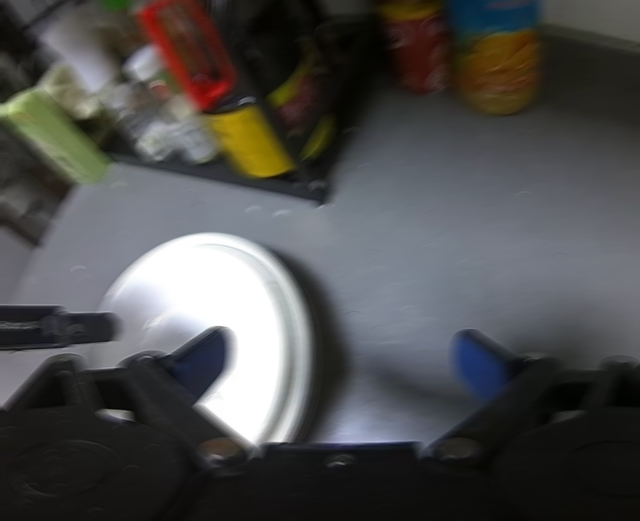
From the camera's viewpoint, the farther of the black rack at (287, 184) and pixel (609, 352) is the black rack at (287, 184).
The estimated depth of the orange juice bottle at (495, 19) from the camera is 0.224 m.
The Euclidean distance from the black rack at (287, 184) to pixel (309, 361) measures 0.152 m.
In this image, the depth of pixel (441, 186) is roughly 0.302 m.
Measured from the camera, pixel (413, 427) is 0.232 m away.
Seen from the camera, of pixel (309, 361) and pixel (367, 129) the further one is pixel (367, 129).
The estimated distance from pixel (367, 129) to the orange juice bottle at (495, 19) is 0.160 m.
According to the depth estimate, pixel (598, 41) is 0.257 m from the camera.
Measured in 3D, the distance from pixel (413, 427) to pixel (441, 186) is 0.183 m.
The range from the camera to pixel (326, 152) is 0.334 m.
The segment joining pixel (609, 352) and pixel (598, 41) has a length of 0.274 m.
